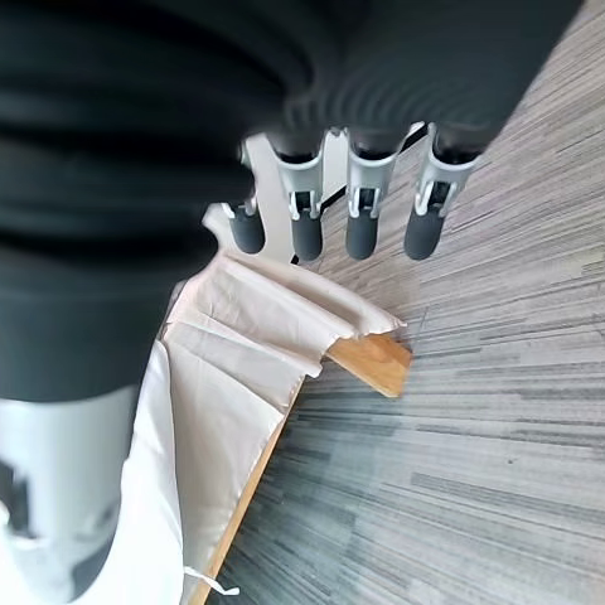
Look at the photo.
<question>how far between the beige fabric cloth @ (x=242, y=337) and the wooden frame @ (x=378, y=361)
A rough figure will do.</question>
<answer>0.35 meters</answer>
